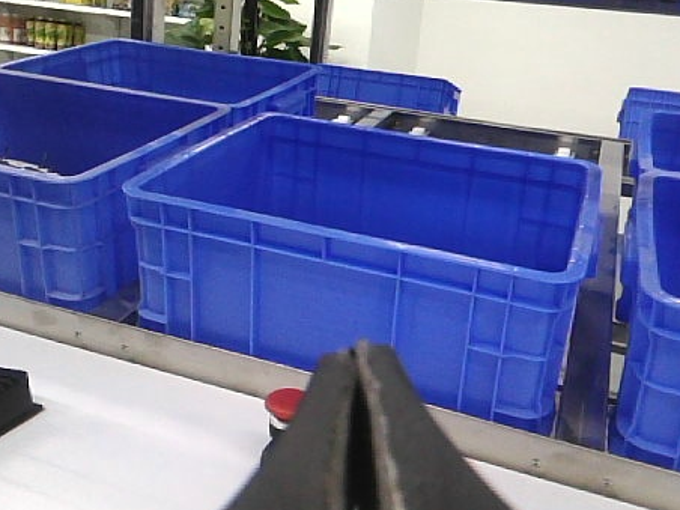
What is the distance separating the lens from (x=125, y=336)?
73.6 centimetres

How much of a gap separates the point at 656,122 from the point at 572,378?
476 millimetres

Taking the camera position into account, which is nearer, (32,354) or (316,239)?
(316,239)

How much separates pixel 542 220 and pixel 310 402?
0.774 meters

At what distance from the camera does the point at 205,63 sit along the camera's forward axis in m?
1.262

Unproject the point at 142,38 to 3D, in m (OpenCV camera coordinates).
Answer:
(-0.393, -0.430, 1.451)

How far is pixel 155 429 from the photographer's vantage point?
63.2 cm

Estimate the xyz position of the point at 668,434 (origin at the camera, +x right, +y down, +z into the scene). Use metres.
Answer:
(0.254, 0.137, 0.579)

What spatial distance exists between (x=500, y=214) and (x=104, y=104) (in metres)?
0.568

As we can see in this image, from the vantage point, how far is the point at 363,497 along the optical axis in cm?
9.8

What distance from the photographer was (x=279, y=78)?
1.211m

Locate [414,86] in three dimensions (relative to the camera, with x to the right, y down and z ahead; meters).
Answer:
(0.191, -0.431, 1.859)

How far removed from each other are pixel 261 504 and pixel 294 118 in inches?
33.34

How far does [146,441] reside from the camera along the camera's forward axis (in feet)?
2.016

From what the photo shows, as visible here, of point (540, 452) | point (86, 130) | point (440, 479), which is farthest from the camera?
point (86, 130)

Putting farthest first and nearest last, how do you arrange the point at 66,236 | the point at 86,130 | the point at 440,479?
the point at 86,130 > the point at 66,236 > the point at 440,479

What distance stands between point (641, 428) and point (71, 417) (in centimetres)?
46.4

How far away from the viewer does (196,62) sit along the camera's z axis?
1268mm

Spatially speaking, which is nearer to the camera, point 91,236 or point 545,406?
point 545,406

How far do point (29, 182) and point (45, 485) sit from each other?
0.300m

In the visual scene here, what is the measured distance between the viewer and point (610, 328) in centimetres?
74.4

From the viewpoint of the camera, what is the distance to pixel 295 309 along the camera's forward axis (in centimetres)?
66.1

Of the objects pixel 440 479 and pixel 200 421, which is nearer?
pixel 440 479
